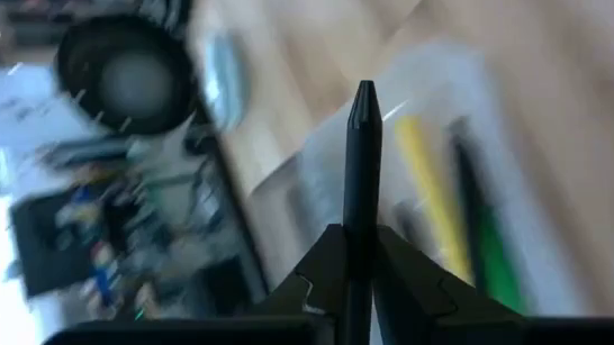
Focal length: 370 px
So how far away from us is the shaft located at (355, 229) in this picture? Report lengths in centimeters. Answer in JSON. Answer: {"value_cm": 10.0}
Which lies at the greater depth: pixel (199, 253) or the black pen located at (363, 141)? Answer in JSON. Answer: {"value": "pixel (199, 253)"}
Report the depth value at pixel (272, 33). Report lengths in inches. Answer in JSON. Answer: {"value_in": 13.0}
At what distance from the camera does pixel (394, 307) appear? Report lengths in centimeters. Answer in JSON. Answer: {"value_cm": 8.2}
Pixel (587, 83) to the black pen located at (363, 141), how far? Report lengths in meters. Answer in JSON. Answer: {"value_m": 0.102}
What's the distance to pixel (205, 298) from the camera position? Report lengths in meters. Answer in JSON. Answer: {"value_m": 2.416}
